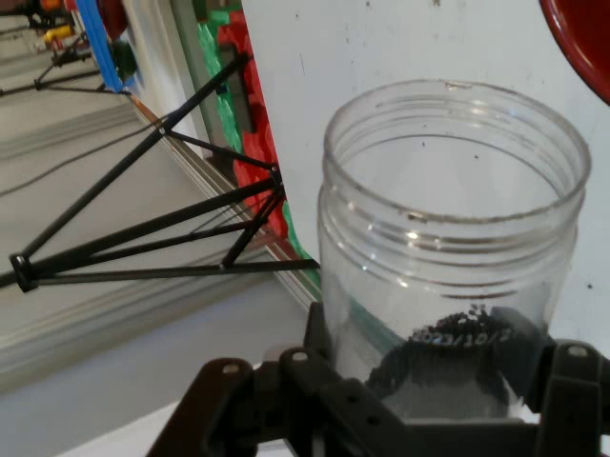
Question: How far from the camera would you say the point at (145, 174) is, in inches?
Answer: ~81.8 inches

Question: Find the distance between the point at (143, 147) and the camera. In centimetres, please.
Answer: ~93.2 centimetres

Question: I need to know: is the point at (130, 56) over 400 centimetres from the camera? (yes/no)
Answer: no

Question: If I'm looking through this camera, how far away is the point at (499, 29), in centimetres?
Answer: ~34.2 centimetres

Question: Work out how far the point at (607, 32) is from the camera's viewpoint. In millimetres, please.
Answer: ~221 millimetres

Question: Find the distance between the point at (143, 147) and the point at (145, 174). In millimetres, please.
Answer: ~1189 millimetres

